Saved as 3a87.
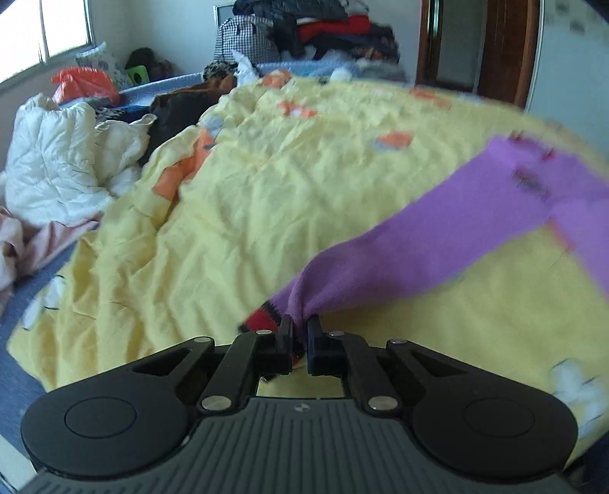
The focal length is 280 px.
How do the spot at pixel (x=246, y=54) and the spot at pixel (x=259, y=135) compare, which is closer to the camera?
The spot at pixel (x=259, y=135).

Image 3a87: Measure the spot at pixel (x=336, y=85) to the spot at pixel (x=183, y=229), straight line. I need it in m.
0.618 m.

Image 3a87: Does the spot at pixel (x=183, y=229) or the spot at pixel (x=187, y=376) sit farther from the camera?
The spot at pixel (x=183, y=229).

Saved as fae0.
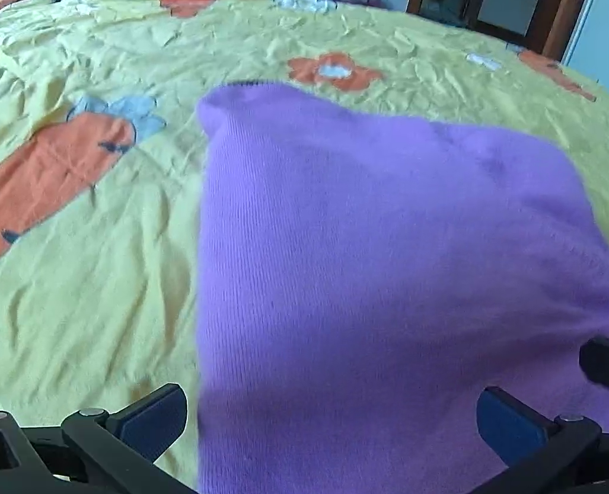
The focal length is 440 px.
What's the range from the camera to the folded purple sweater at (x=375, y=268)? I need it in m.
0.179 m.

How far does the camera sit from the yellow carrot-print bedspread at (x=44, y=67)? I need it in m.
0.370 m.

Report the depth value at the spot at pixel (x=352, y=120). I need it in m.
0.293 m.

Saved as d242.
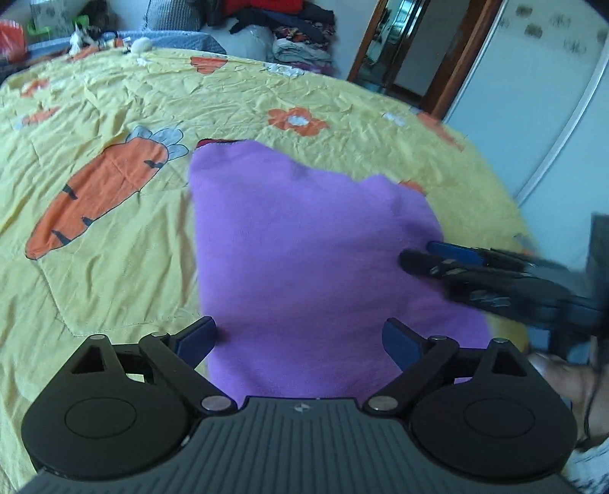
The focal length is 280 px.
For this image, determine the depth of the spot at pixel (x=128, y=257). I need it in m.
0.190 m.

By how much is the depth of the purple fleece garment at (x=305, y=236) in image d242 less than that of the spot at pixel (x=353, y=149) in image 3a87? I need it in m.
0.176 m.

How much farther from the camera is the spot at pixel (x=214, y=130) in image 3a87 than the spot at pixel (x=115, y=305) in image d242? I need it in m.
0.239 m.

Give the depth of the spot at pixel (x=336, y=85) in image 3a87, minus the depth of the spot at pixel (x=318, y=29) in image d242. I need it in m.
-0.902 m.

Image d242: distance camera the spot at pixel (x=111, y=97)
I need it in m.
0.331 m.

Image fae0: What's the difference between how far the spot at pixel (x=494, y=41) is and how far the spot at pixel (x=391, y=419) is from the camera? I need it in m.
0.521 m.

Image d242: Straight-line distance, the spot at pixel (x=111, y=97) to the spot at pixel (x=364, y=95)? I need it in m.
0.551 m.

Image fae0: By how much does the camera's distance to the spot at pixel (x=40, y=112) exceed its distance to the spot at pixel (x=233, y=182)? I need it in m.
0.097 m.

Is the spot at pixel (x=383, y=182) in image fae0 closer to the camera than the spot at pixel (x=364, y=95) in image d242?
Yes.

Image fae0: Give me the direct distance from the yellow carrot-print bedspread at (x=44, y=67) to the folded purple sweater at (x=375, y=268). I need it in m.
0.405 m.

